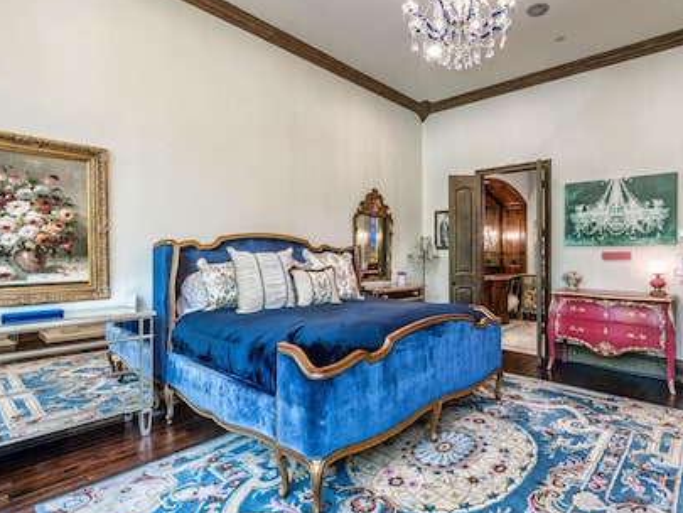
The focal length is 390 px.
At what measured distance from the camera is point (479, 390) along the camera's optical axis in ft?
11.3

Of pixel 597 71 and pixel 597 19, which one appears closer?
pixel 597 19

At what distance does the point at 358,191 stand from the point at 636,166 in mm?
3234

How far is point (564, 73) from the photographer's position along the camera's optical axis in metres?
4.19

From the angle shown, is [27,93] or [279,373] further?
[27,93]

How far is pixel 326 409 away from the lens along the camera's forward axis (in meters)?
2.04

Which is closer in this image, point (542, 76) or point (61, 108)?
point (61, 108)

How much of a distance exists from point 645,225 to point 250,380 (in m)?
4.01

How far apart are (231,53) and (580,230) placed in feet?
13.5

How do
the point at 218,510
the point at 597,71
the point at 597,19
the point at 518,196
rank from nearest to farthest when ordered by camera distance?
the point at 218,510, the point at 597,19, the point at 597,71, the point at 518,196

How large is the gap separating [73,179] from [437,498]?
10.5 ft

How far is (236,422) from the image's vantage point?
2.60 metres

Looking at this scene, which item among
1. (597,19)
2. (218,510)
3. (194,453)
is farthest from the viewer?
(597,19)

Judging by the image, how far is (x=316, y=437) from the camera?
2.04 m

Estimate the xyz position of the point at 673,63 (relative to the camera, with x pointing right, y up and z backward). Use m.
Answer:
(3.42, 2.00, -3.39)

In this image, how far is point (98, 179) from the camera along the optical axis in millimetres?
3281

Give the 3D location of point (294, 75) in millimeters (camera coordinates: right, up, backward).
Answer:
(-455, 1995, -4408)

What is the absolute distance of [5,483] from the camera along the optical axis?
8.50ft

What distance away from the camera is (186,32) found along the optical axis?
370 centimetres

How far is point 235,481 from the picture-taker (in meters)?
2.38

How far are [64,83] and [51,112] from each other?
233 mm

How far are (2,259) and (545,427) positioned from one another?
12.5 ft

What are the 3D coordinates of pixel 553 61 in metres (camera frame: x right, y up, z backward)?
(2.51, 2.29, -4.14)
